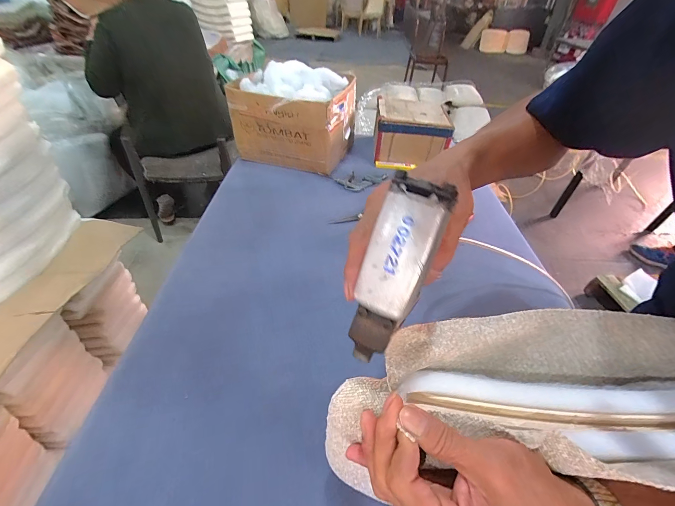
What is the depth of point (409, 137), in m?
0.851
